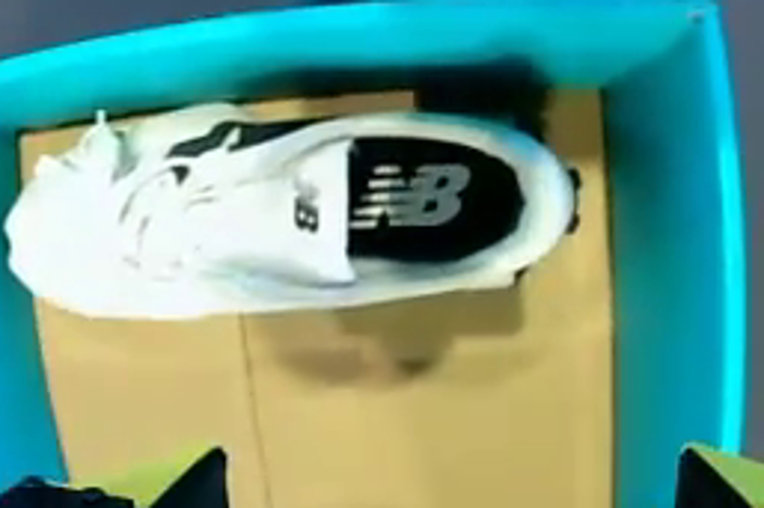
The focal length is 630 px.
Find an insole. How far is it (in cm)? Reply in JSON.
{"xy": [432, 203], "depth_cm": 29.6}
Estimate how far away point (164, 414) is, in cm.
33.6
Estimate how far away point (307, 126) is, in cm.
25.3
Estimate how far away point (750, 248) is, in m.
0.36
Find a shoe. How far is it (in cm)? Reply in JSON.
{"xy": [185, 215], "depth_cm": 24.6}
